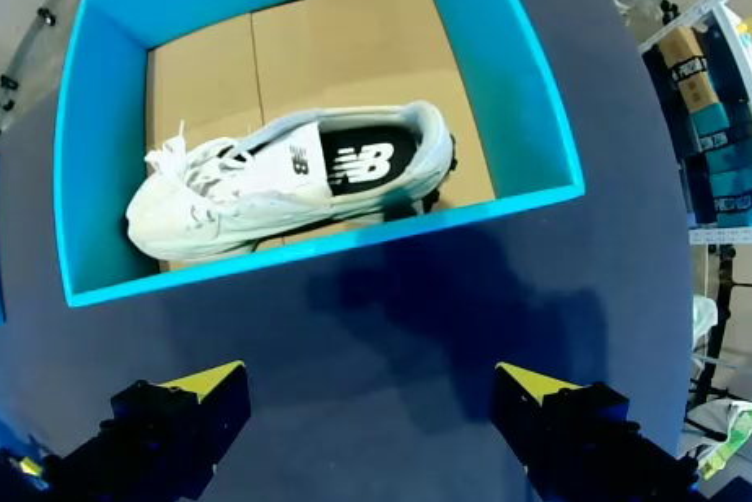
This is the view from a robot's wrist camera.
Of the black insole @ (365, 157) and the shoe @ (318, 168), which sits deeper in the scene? The black insole
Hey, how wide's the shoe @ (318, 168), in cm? 7.9 centimetres
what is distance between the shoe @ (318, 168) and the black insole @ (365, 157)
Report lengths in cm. 7.0 centimetres
